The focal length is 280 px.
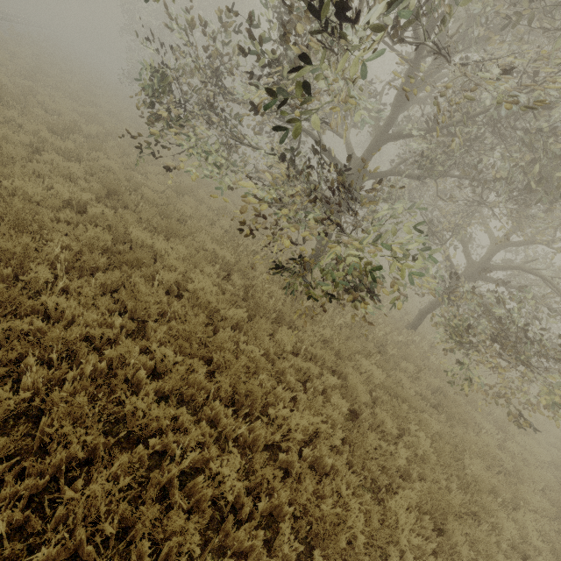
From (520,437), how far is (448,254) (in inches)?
240

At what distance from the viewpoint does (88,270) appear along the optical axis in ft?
17.3

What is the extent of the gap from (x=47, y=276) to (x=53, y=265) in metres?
0.89

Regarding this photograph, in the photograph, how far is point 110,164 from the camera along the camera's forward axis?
963 centimetres

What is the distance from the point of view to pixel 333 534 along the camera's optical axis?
367cm

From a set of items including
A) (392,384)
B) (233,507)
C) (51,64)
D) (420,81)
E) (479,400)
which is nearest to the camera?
(233,507)

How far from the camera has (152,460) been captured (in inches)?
136

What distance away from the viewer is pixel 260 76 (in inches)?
206

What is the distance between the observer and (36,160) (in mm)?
8000

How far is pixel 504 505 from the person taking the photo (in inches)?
236

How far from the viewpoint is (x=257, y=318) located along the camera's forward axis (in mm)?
6391

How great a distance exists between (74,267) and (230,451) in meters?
4.31

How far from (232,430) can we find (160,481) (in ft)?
4.28

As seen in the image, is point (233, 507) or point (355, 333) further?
point (355, 333)

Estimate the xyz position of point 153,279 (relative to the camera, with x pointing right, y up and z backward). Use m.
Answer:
(-2.86, 0.03, -6.32)

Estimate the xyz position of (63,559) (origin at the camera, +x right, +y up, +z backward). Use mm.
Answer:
(-1906, -2453, -2465)

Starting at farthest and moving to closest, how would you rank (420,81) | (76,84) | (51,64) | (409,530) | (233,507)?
(51,64), (76,84), (420,81), (409,530), (233,507)

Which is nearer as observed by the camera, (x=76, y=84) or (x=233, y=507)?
(x=233, y=507)

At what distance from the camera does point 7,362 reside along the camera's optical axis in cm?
324

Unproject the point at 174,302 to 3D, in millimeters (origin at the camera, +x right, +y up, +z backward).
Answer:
(-2140, -453, -5684)

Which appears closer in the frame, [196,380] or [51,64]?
[196,380]

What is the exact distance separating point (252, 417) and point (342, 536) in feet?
6.48

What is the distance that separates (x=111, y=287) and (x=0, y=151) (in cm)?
499
